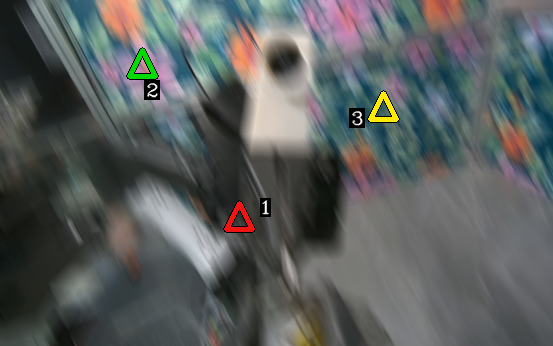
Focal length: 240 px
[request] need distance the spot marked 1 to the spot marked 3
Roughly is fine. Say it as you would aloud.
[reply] twenty-six inches
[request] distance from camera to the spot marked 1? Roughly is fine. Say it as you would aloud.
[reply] seven inches
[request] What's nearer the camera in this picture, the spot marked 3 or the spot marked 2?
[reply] the spot marked 2
